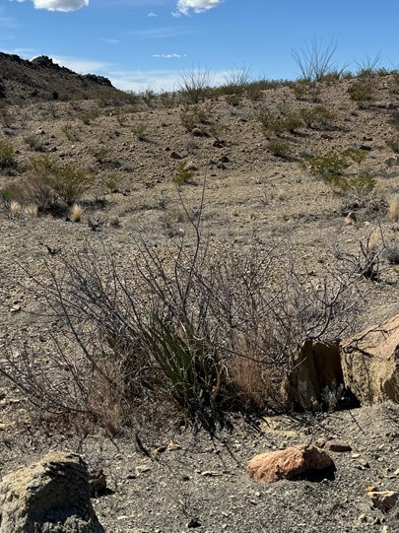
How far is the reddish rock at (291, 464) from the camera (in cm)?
297.3
